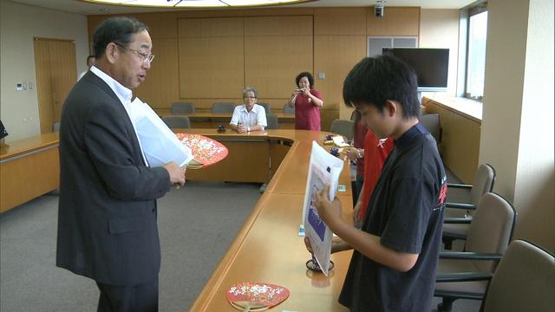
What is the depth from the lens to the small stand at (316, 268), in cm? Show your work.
Opposite edges: (306, 261), (332, 268)
Actual size across the line of sight ≈ 10.7 cm
Apparent size = √((332 - 306)² + (268 - 261)²) = 27 px
Focal length ≈ 480 px
Distance from the camera = focal length × actual size / apparent size = 480 × 10.7 / 27 = 190.2 cm
